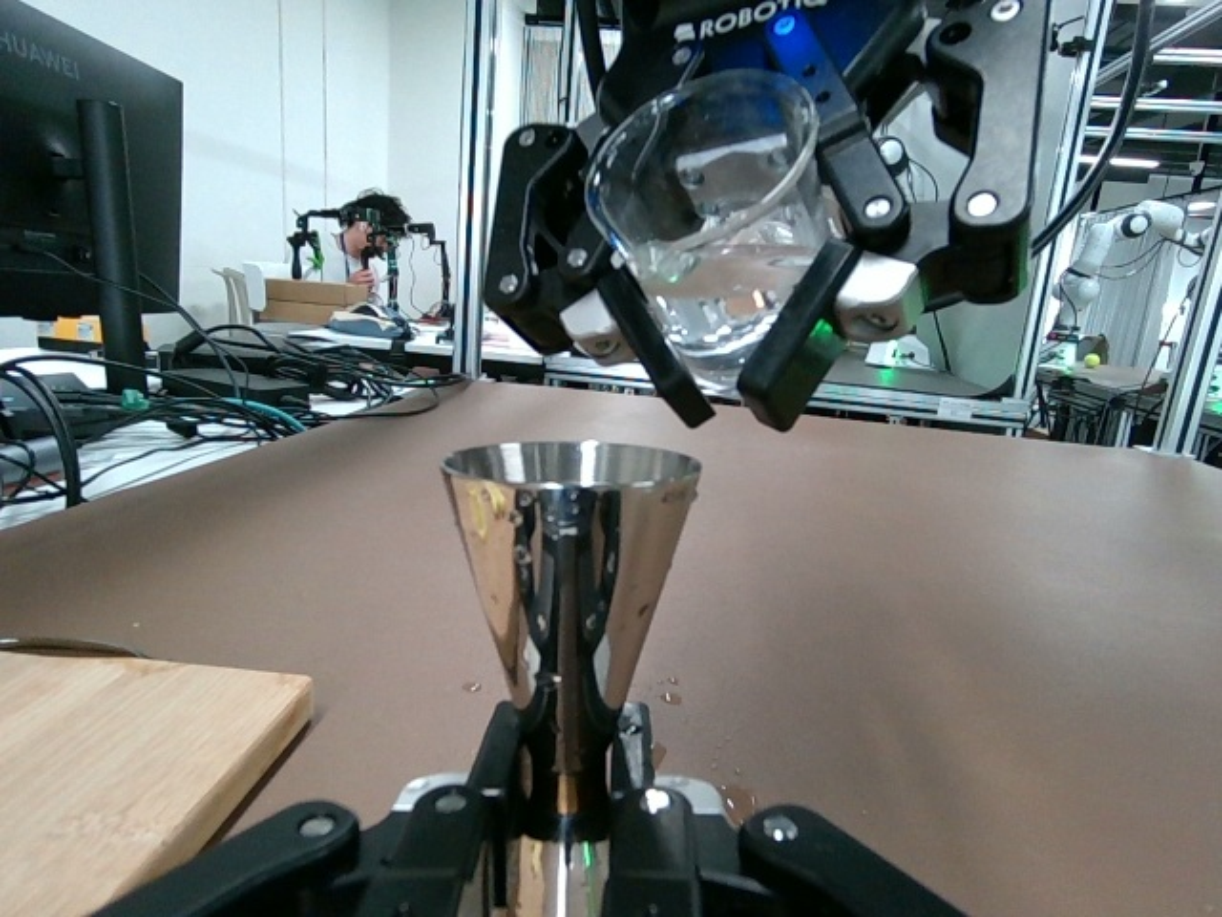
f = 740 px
- which direction in depth does the jigger travel to get to the cup: farther from the camera or closer to it?
(1) closer
(2) farther
- 2
- For grasp planning: is the width of the cup less than 3 cm?
(1) No
(2) Yes
- 1
- In this photo, which way must the cup travel vertically to reach the jigger: up or down?
(1) down
(2) up
- 1
